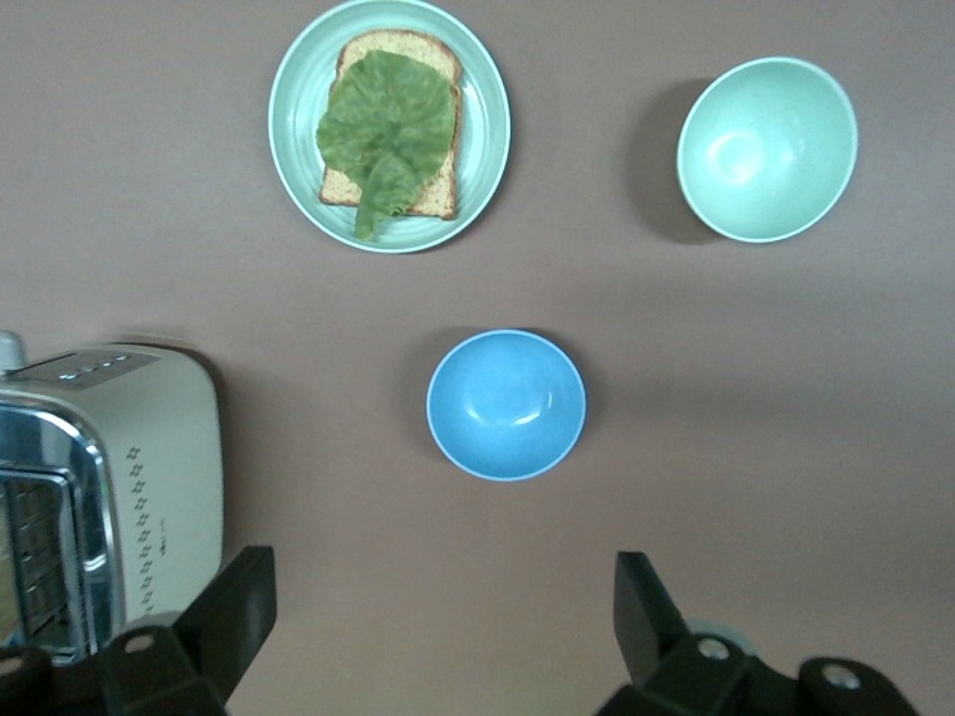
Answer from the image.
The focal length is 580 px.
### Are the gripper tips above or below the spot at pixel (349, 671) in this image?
above

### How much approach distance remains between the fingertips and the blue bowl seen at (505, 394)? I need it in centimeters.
37.8

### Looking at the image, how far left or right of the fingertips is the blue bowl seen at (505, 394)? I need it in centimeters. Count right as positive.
3.1

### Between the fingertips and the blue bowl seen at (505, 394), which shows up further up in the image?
the blue bowl seen at (505, 394)

